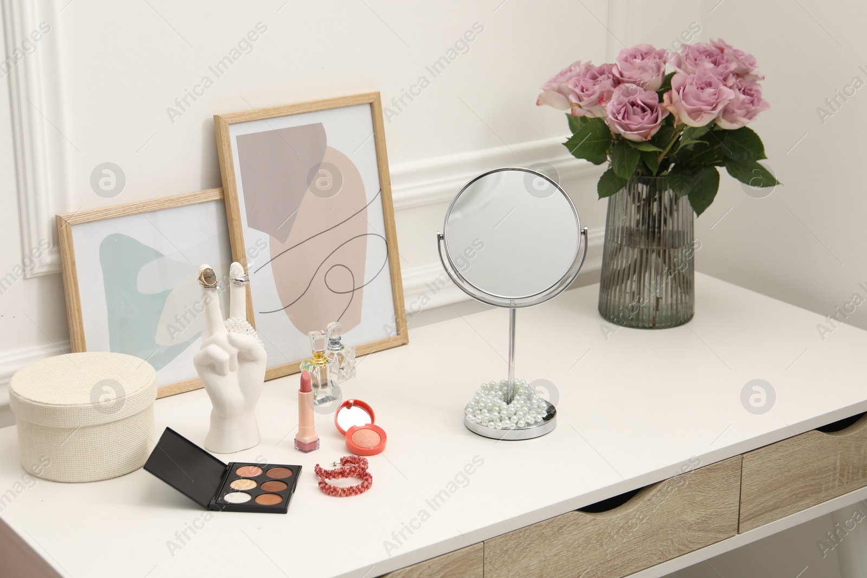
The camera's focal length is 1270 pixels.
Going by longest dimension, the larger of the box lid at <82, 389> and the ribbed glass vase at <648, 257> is the ribbed glass vase.
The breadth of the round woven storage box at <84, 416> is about 0.15 meters.
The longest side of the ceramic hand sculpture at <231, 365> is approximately 0.21 meters.
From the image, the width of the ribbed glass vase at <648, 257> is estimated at 0.13 meters.
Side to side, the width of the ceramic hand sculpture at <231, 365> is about 0.08 meters.
